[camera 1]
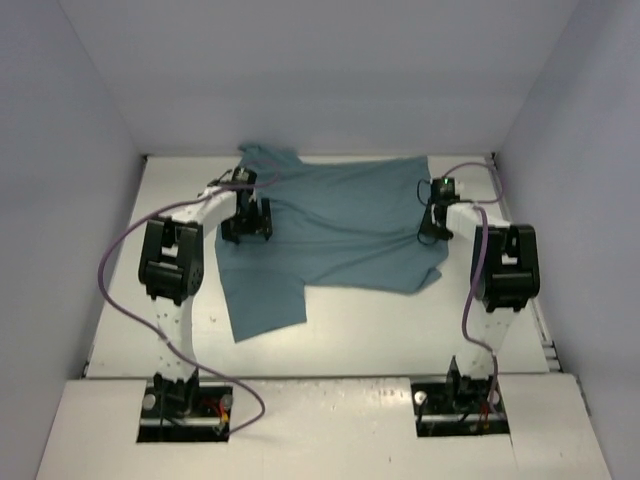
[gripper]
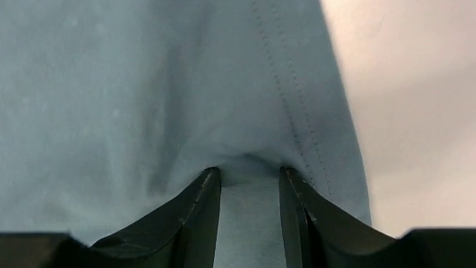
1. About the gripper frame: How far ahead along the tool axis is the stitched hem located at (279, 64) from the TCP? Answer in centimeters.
2.9
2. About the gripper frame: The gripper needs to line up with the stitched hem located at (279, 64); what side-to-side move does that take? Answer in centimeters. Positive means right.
1.2
